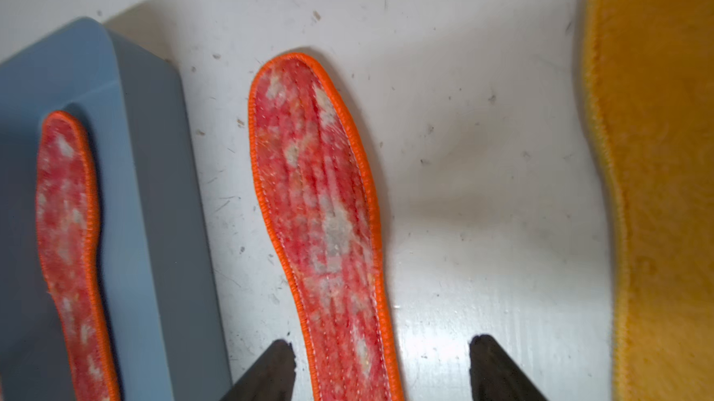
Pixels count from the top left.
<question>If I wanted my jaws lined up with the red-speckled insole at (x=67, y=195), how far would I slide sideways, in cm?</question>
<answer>23.9 to the left</answer>
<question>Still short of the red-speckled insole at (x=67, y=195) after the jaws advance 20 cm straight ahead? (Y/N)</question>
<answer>N</answer>
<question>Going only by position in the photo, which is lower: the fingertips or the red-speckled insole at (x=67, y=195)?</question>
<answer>the fingertips</answer>
